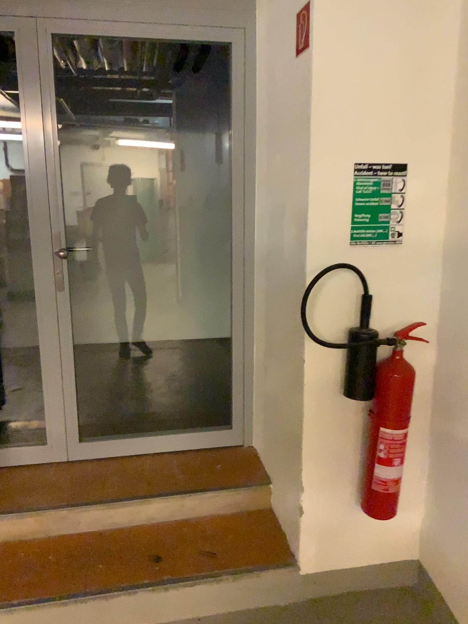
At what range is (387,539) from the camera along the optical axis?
2.13m

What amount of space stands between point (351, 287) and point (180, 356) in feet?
9.22

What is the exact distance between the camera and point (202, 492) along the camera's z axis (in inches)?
94.0

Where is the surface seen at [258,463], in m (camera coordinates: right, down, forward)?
(0.12, 0.78, 2.56)

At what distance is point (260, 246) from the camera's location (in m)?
2.35

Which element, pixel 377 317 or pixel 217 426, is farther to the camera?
pixel 217 426

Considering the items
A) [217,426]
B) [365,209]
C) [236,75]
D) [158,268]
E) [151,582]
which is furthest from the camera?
[158,268]

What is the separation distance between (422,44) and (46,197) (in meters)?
1.65

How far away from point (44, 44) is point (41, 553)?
2116mm

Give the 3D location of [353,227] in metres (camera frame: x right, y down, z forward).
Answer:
(0.42, -0.28, 1.84)

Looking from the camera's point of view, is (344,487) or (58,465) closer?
(344,487)

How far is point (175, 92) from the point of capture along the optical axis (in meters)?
4.42

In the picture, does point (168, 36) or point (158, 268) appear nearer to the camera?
point (168, 36)

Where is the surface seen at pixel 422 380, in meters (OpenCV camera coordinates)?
(0.73, 0.29, 2.01)

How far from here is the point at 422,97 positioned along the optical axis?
5.90ft

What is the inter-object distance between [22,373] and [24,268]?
3.03 ft

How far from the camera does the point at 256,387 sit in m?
2.60

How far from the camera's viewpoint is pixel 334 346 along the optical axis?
189cm

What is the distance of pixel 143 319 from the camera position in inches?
188

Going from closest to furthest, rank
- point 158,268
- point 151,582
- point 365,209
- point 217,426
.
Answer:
point 365,209 < point 151,582 < point 217,426 < point 158,268

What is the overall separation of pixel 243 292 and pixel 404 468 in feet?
3.56

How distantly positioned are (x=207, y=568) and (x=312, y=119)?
1.71 meters

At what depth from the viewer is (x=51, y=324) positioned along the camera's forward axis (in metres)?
2.50
